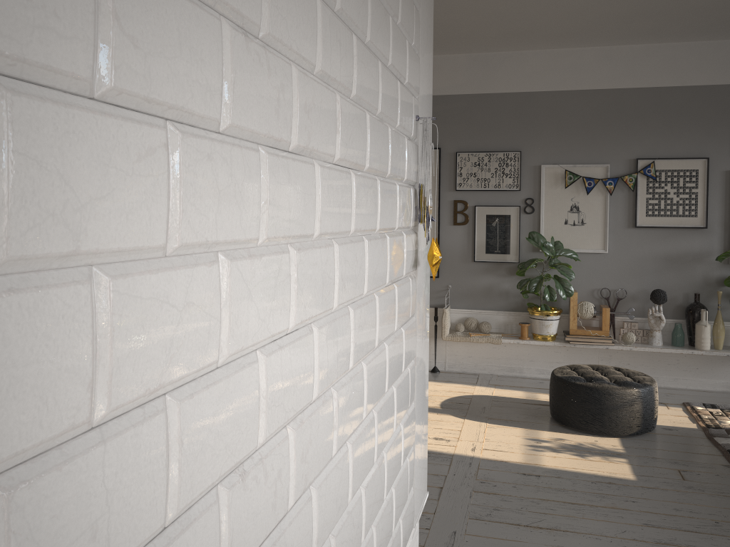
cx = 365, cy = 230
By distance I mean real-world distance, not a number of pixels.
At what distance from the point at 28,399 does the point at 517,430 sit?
14.3ft

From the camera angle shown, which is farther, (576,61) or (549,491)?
(576,61)

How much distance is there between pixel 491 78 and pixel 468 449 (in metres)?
3.41

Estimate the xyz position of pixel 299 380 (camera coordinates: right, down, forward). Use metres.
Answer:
(-0.09, 0.20, 0.85)

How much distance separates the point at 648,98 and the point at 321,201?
5.37 metres

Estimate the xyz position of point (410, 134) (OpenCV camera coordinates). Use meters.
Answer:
(0.12, -0.25, 1.63)

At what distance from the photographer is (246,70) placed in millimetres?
678

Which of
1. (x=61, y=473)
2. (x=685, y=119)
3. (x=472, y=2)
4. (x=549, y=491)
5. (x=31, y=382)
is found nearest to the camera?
(x=31, y=382)

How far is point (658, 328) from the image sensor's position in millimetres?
5352

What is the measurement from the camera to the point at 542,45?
5585 millimetres

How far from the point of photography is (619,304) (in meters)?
5.62

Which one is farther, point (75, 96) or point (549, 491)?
point (549, 491)

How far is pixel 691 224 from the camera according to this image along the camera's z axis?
17.8ft

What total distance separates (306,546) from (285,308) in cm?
36

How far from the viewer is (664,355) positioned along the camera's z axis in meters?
5.53

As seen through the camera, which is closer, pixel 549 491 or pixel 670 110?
pixel 549 491

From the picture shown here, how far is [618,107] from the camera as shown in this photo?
18.3 feet

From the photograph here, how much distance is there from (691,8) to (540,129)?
5.18 feet

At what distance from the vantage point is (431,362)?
6043mm

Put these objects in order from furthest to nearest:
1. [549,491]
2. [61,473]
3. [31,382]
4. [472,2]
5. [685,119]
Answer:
[685,119]
[472,2]
[549,491]
[61,473]
[31,382]

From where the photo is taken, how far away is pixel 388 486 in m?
1.43

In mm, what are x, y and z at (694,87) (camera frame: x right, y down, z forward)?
(2837, -1227, 5427)

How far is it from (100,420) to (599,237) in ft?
18.5
